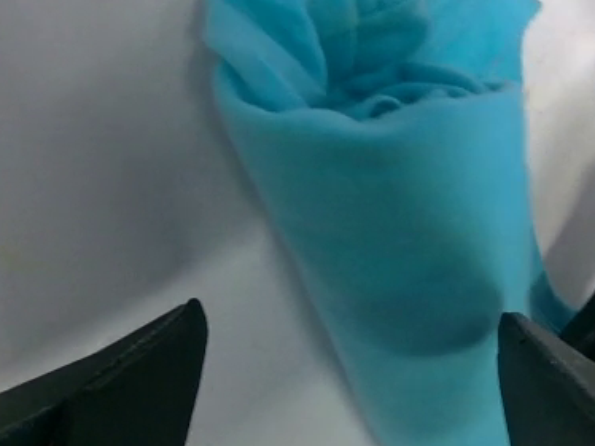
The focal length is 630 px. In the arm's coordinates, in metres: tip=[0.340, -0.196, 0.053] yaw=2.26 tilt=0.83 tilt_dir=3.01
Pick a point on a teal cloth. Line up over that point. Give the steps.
Teal cloth: pixel (365, 34)
Where the gripper would land: (324, 307)
Gap right in the picture ≈ 0.020 m
Gap up in the picture ≈ 0.065 m
Picture right, in the arm's axes = (cos(yaw), sin(yaw)) = (cos(2.26), sin(2.26)) = (-0.636, 0.772)
Picture up, in the arm's axes = (-sin(yaw), cos(yaw)) = (-0.772, -0.636)
Move = gap right × picture right + gap up × picture up = 0.020 × (-0.636, 0.772) + 0.065 × (-0.772, -0.636) = (-0.063, -0.026) m
New position = tip + move = (0.340, -0.196) + (-0.063, -0.026) = (0.277, -0.222) m
Length of the move = √((-0.063)² + (-0.026)²) = 0.068 m
Lined up to begin with (within 0.02 m)? 0.068 ≥ 0.02, so no
